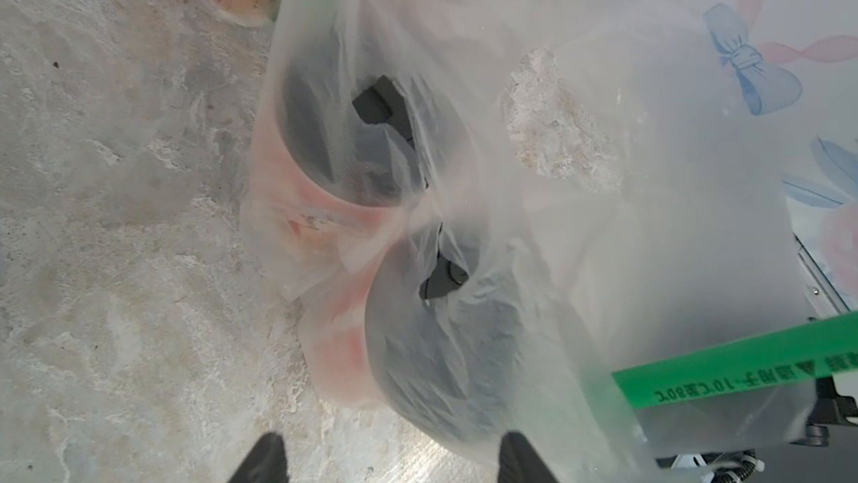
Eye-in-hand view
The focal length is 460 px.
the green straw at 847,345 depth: 10.2 cm
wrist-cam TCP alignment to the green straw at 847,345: 9.9 cm right, 1.3 cm up
